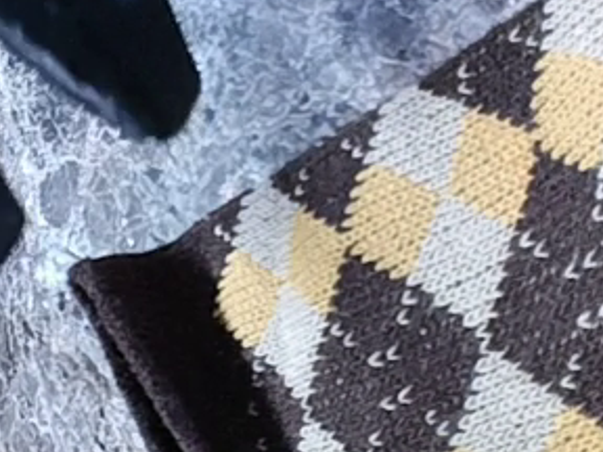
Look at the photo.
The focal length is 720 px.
Need the closer of the surface at <72, 358> and the surface at <356, 143> to the camera.
=> surface at <356, 143>
How far back from the lens is the surface at <181, 147>, in cm?
=> 13.2
Kindly provide the distance between the surface at <361, 270> and the surface at <80, 270>. [cm]
=> 4.5
Could you work out the distance between the surface at <72, 358> and the surface at <187, 114>, in cm?
=> 8.6
How far from the camera would you say the surface at <361, 270> is, in cm?
=> 9.5
Which is nearer in depth, the surface at <80, 270> or the surface at <187, 114>?
=> surface at <187, 114>
